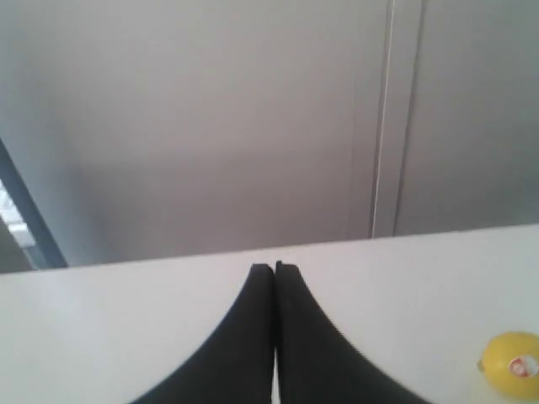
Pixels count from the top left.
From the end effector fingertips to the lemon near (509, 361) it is 31.2 cm.
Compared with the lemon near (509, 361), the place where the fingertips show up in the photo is higher.
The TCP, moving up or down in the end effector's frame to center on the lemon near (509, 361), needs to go 18.1 cm down.
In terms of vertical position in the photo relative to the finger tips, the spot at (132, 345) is further down.
